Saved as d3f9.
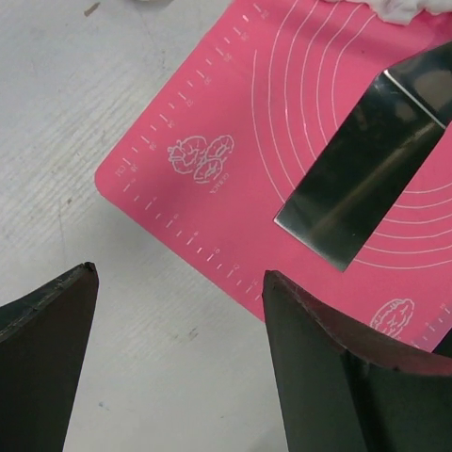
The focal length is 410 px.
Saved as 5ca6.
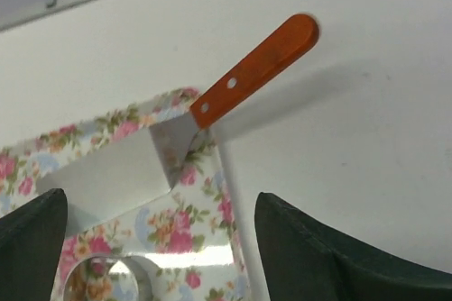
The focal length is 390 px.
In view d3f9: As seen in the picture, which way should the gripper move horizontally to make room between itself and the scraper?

Left.

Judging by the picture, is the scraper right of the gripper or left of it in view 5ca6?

Left.

